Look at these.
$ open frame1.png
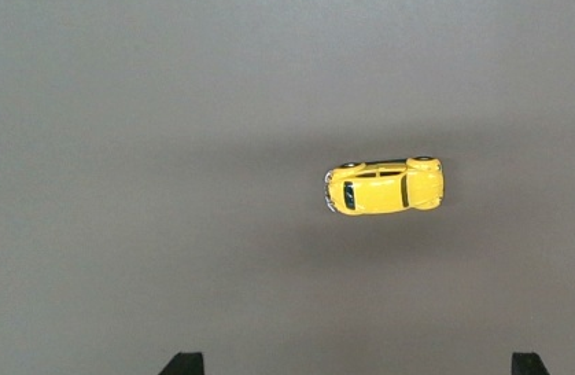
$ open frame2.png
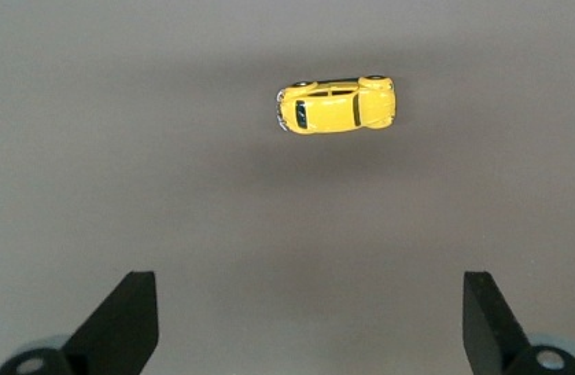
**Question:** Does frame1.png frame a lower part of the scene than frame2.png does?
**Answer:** no

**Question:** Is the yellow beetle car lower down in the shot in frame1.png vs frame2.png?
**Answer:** yes

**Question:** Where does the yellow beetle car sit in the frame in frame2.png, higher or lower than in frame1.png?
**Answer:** higher

